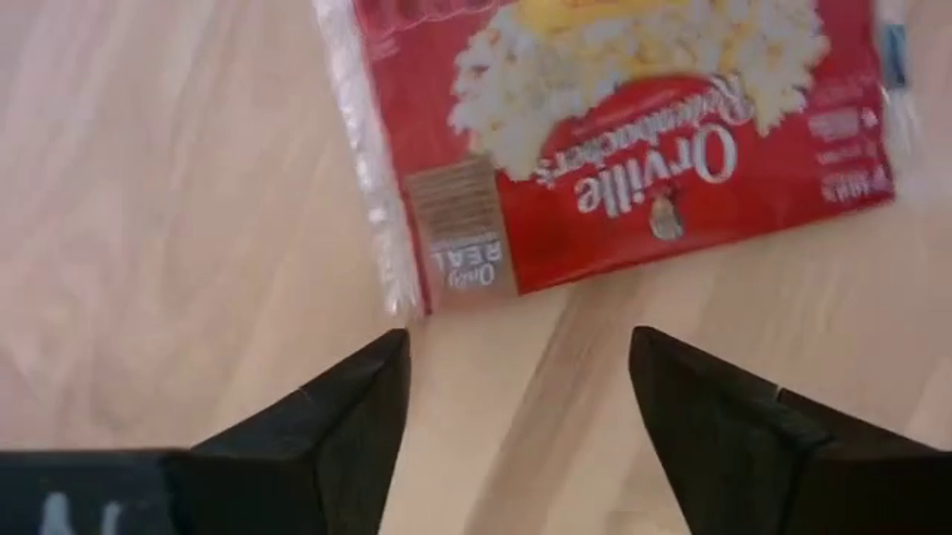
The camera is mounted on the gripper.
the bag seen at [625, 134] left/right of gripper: Right.
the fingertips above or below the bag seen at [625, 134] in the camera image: Below.
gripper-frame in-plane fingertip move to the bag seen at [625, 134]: Right: 35 millimeters / up: 45 millimeters.
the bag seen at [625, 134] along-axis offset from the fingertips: 59 millimeters.
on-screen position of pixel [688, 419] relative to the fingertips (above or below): Below.
